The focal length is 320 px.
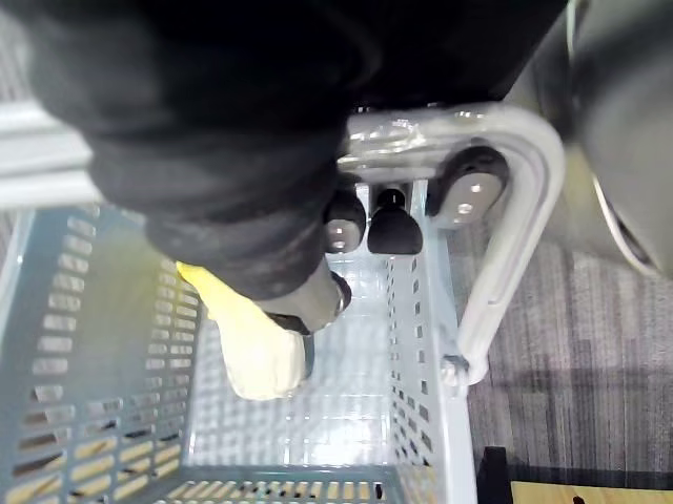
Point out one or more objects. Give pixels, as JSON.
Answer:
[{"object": "grey basket", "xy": [106, 345]}]

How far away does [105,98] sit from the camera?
4.5cm

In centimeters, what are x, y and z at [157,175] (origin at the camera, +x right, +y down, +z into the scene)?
(-2.9, -1.5, 5.3)

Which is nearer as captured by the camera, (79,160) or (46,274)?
(79,160)

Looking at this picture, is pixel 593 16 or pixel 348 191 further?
pixel 593 16

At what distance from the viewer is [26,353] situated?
18.5 centimetres

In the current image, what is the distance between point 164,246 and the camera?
0.067 meters

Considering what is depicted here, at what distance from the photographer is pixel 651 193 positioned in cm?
18.3

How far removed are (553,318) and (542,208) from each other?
2.295 feet

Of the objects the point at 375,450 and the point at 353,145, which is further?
the point at 375,450

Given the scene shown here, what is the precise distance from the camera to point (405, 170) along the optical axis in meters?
0.080

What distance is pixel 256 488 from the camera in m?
0.285

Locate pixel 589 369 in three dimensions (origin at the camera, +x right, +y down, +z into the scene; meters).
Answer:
(0.533, 0.214, 0.646)

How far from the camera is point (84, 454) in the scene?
8.65 inches

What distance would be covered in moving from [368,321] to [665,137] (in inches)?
10.18

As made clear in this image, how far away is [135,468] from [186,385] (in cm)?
8.1

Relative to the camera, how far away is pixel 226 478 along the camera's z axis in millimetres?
306

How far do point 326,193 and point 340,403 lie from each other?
0.310 m
